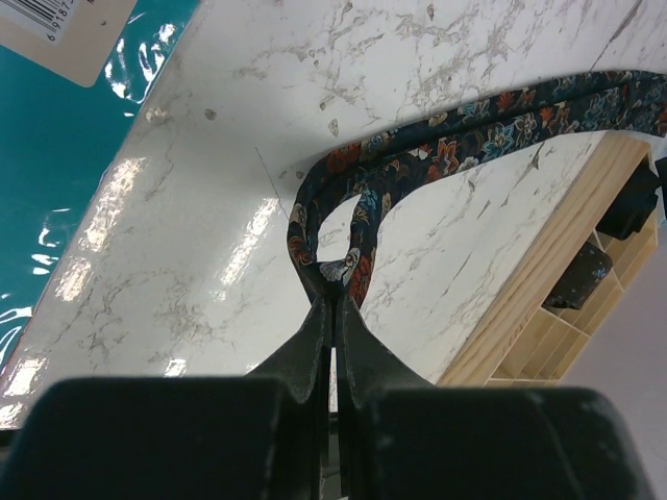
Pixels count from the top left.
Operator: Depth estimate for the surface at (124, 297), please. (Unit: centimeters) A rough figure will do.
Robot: 21 cm.
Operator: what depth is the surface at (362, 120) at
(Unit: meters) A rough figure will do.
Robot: 0.25 m.
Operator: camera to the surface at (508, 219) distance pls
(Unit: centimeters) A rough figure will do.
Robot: 44 cm.
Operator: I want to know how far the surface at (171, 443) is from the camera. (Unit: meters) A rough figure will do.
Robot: 0.03 m.
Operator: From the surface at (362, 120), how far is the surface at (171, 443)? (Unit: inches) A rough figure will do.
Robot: 9 in.
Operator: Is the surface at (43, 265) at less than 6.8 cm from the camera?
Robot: No.
